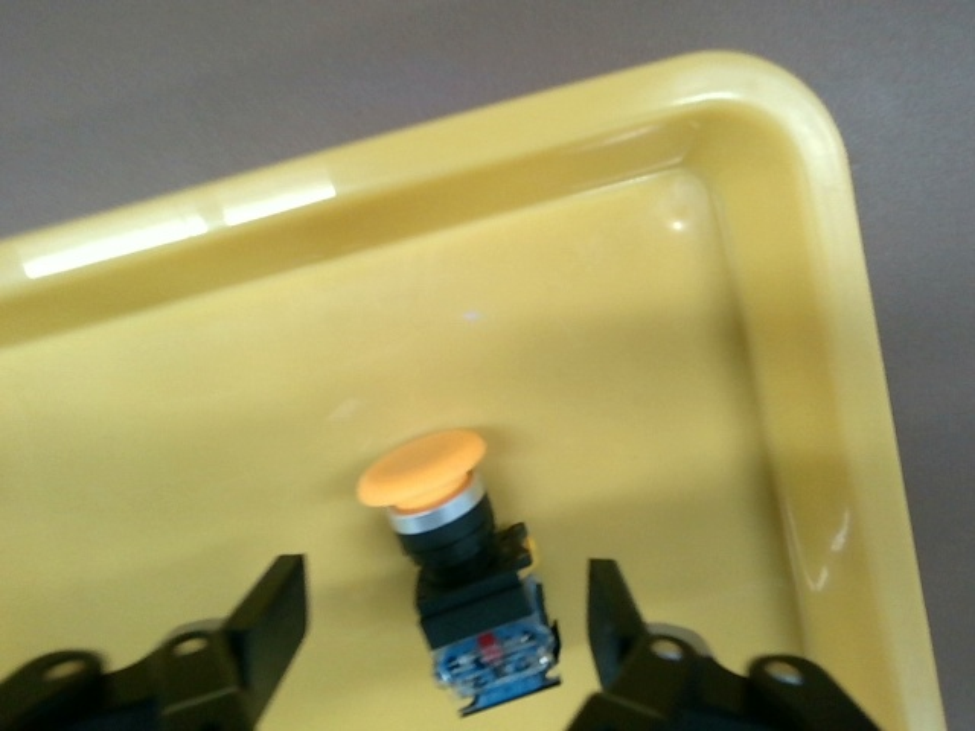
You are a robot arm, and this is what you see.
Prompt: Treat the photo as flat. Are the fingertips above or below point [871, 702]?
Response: above

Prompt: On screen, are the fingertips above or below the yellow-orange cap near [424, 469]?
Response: below

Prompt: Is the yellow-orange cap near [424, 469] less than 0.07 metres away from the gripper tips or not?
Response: yes

